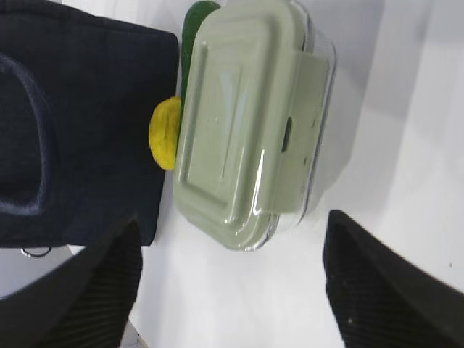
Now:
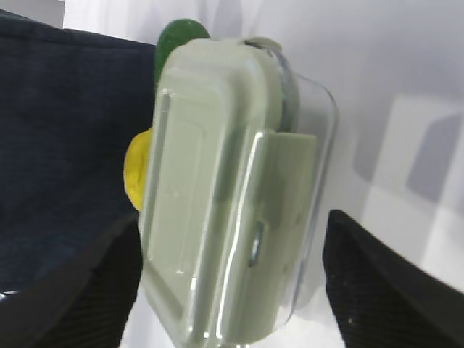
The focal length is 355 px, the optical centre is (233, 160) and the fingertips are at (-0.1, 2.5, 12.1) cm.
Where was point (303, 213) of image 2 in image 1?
[317, 119]
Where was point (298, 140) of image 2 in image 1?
[315, 59]
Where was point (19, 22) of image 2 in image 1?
[59, 5]
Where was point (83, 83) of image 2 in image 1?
[112, 60]
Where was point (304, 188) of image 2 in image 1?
[317, 99]
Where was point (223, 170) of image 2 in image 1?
[261, 85]
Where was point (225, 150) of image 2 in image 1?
[262, 71]
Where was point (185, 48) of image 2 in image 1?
[221, 10]
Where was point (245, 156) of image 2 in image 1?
[278, 73]
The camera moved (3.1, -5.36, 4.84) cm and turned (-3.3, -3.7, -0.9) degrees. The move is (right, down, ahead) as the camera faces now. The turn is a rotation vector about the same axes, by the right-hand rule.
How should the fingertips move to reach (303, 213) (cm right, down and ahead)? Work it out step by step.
Same point in image 1: (317, 119)
Lens distortion: small
Without the rotation = (317, 119) rotated by (3.3, 3.7, 0.9) degrees = (343, 99)
Shift in y = 99 - 213 = -114 px
Pixels from centre = 99 - 160 = -61 px
Depth = (focal length · move down - pixels from centre · move ahead) / shift = (355 · (-5.36) - (-61) · 4.84) / (-114) = (-1902.8 - (-295.24)) / (-114) = -1607.56 / (-114) = 14.1 cm
Right of the camera = (x - centre x) · depth / focal length = (303 - 233) · 14.1 / 355 = 2.8 cm
Down from the camera = (y - centre y) · depth / focal length = (213 - 160) · 14.1 / 355 = 2.1 cm
Offset = (right, down, depth) - fingertips = (2.8, 2.1, 14.1) - (-0.1, 2.5, 12.1) = (2.9, -0.4, 2.0) cm
Between the fingers? no
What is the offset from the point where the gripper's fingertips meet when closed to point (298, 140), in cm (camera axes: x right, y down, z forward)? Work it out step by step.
Same point in image 1: (315, 59)
Lens distortion: small
Without the rotation = (315, 59) rotated by (3.3, 3.7, 0.9) degrees = (343, 36)
Shift in y = 36 - 140 = -104 px
Pixels from centre = 36 - 160 = -124 px
Depth = (focal length · move down - pixels from centre · move ahead) / shift = (355 · (-5.36) - (-124) · 4.84) / (-104) = (-1902.8 - (-600.16)) / (-104) = -1302.64 / (-104) = 12.5 cm
Right of the camera = (x - centre x) · depth / focal length = (298 - 233) · 12.5 / 355 = 2.3 cm
Down from the camera = (y - centre y) · depth / focal length = (140 - 160) · 12.5 / 355 = -0.7 cm
Offset = (right, down, depth) - fingertips = (2.3, -0.7, 12.5) - (-0.1, 2.5, 12.1) = (2.4, -3.2, 0.4) cm
Between the fingers? no
